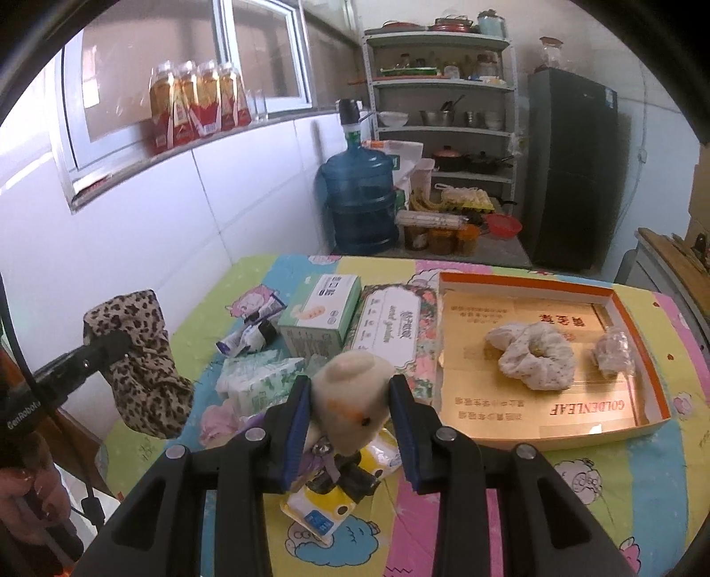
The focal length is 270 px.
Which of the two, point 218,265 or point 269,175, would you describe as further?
point 269,175

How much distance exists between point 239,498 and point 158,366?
0.443 feet

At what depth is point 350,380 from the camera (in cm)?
11.0

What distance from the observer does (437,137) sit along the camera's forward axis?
171.7 centimetres

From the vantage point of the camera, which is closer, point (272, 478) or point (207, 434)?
point (272, 478)

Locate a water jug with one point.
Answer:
(360, 200)

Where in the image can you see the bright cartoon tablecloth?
(599,488)

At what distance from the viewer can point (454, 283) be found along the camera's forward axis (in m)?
0.35

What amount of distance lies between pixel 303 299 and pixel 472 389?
199 mm

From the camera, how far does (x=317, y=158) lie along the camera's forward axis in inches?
35.17

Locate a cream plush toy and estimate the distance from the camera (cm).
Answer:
[351,395], 10.8 cm

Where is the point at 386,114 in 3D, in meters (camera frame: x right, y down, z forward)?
(0.239, -1.354, 1.522)

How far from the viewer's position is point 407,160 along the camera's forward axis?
1.17 metres

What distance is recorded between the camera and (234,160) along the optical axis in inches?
19.79

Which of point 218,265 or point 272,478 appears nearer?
point 272,478

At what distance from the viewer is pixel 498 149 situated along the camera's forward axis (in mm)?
1643

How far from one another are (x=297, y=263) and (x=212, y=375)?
253 millimetres

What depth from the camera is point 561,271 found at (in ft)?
5.38

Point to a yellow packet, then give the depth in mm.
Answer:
[320,506], 166 mm

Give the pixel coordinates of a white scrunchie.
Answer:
[533,355]

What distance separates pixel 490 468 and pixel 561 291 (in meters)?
0.36

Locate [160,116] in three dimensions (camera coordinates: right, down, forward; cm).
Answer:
(-33.6, -34.0, 29.4)

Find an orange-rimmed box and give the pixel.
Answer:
[617, 305]
